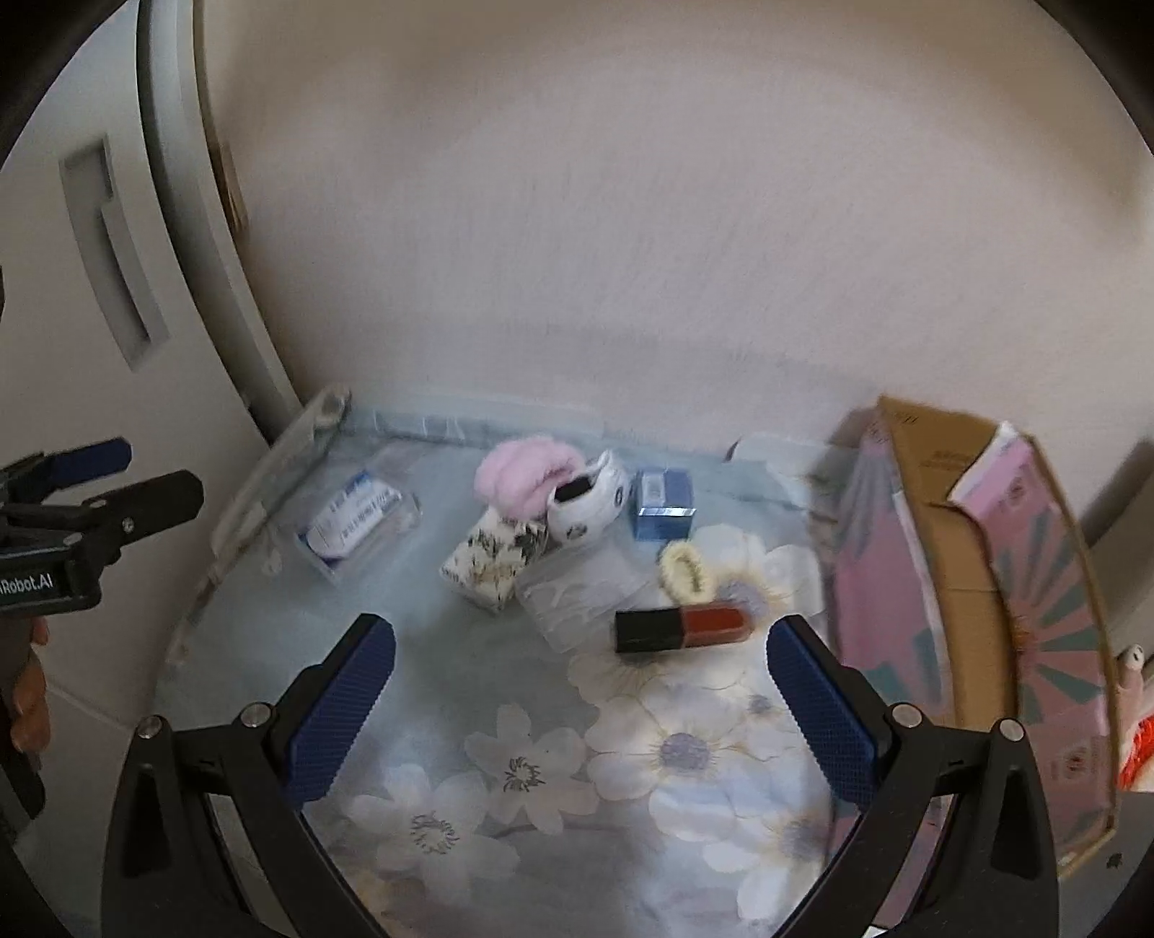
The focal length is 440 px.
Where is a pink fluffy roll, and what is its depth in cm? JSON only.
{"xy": [524, 478], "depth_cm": 27.3}
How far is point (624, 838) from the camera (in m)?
0.18
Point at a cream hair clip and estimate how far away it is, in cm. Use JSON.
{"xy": [684, 569], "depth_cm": 27.6}
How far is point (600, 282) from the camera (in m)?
0.24
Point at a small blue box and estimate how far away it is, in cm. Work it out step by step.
Location: (663, 501)
Endpoints: (662, 470), (662, 542)
Size in pixels = 542 - 470 = 72 px
Actual size: about 4.8 cm
Distance from the camera = focal length * actual size / size in pixels = 440 * 4.8 / 72 = 29.3 cm
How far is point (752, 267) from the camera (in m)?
0.21
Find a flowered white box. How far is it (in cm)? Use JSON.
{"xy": [493, 566], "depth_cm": 26.8}
